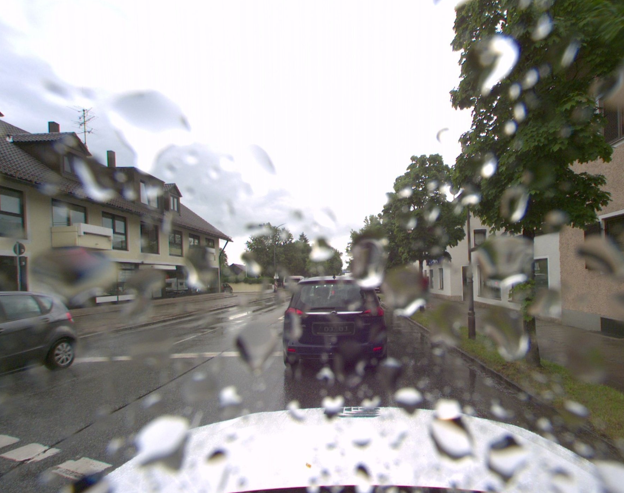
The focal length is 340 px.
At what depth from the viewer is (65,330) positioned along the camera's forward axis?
717cm

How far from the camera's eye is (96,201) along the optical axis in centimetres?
2029

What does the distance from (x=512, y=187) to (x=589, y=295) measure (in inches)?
239

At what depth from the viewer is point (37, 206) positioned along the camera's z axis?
17.8m

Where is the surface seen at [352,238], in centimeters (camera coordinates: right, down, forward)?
(717, -132, 5797)

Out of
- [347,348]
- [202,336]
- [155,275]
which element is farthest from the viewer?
[155,275]

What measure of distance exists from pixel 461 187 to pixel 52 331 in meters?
7.99

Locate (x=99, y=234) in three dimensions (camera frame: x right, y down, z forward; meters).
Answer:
(-11.09, -0.50, 19.46)

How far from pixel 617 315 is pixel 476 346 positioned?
3805mm

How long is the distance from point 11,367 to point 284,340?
4482 millimetres

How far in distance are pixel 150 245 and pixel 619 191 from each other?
28.1 metres

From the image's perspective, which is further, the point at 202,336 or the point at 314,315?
the point at 202,336

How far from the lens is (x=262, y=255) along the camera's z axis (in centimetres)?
5478

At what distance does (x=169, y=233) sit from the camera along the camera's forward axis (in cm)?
2972

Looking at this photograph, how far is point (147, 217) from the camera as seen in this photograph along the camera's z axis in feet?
79.6

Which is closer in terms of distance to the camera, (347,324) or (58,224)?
(347,324)

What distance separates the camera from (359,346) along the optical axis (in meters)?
5.18

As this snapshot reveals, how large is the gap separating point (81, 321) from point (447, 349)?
25.9 ft

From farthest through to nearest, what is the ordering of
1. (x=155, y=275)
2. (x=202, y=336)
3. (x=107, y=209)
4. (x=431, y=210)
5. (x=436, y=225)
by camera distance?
(x=155, y=275) → (x=107, y=209) → (x=436, y=225) → (x=431, y=210) → (x=202, y=336)

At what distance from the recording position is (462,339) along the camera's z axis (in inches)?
293

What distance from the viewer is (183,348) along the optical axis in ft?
27.6

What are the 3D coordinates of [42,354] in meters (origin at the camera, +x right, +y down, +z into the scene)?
(-4.85, 1.97, 6.61)

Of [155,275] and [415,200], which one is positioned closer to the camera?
[415,200]
